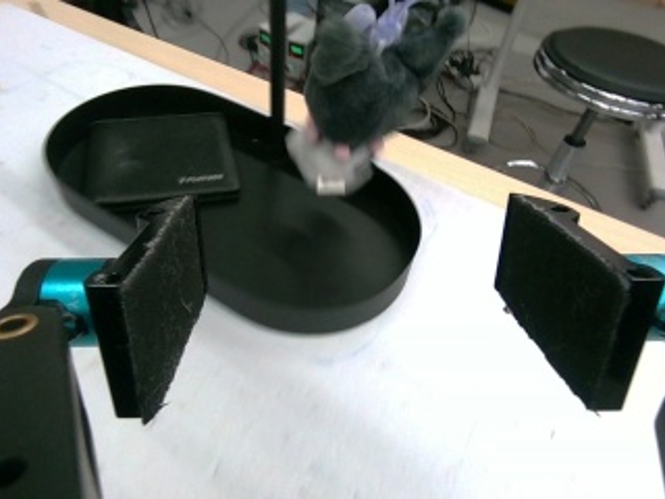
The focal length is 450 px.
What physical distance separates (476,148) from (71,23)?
1.293 m

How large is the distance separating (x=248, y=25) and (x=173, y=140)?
188.1cm

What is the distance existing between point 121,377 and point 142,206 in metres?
0.278

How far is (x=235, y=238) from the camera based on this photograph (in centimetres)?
32.2

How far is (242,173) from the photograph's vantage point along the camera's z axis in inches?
14.49

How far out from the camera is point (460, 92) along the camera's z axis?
1.792 meters

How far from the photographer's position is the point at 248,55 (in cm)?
183.0

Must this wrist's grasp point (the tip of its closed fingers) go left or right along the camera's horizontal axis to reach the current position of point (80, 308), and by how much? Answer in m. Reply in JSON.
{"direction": "left", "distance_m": 0.049}

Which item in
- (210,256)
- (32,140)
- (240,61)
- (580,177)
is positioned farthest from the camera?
(240,61)

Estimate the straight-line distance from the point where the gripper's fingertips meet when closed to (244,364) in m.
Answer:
0.168

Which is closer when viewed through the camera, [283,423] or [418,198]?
[283,423]

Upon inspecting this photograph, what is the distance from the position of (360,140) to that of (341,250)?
0.084m

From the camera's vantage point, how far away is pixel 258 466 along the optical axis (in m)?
0.224

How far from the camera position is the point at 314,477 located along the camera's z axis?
0.735 ft

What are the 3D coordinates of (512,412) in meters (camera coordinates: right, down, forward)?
(0.101, 0.092, 0.258)

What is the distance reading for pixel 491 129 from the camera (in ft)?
5.363

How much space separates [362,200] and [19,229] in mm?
248

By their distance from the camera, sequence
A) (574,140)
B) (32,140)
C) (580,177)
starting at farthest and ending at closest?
1. (580,177)
2. (574,140)
3. (32,140)

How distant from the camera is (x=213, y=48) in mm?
1835

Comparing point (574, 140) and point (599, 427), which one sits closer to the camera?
point (599, 427)

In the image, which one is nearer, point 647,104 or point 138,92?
point 138,92

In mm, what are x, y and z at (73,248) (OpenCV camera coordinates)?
(-177, -1, 300)

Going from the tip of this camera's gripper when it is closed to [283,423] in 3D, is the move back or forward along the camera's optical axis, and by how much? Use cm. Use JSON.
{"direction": "forward", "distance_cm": 12.7}

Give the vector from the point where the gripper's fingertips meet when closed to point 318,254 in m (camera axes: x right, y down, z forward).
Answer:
(-0.014, -0.003, 0.208)

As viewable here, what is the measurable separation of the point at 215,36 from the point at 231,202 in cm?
183.9

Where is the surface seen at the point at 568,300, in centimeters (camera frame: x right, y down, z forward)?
(4.6, 1.0, 8.9)

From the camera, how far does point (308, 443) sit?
0.768 ft
